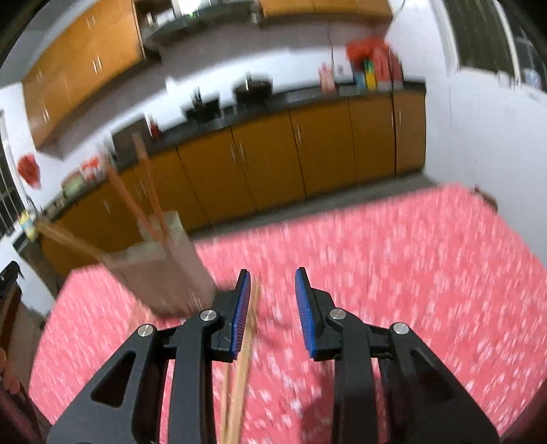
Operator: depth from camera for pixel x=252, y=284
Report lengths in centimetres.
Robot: 32.0 centimetres
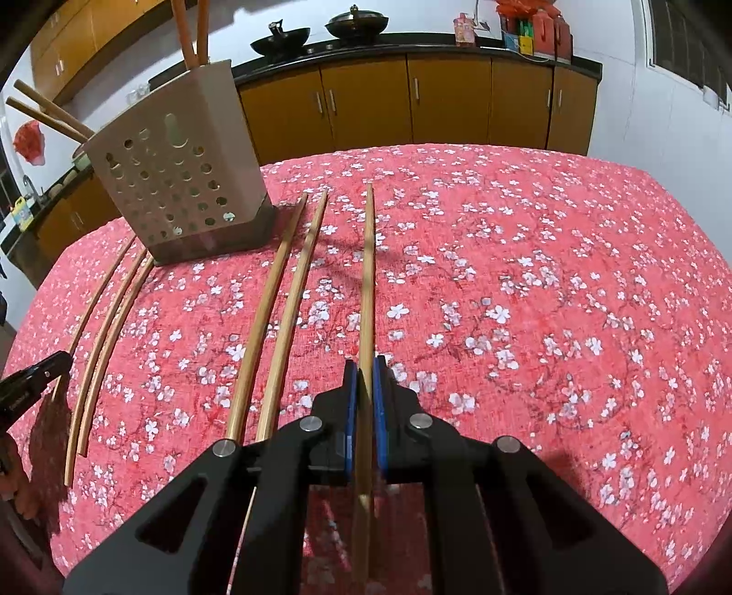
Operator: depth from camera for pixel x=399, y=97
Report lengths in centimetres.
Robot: 104.5 centimetres
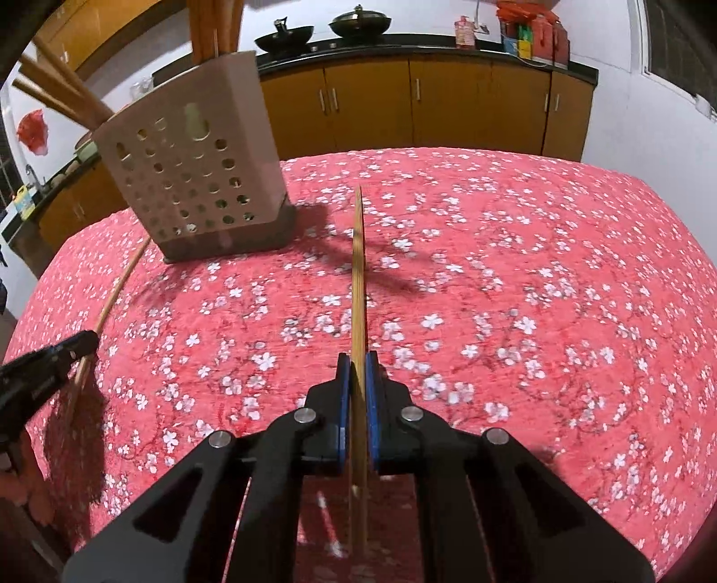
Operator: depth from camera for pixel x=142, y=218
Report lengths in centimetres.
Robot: 17.5 centimetres
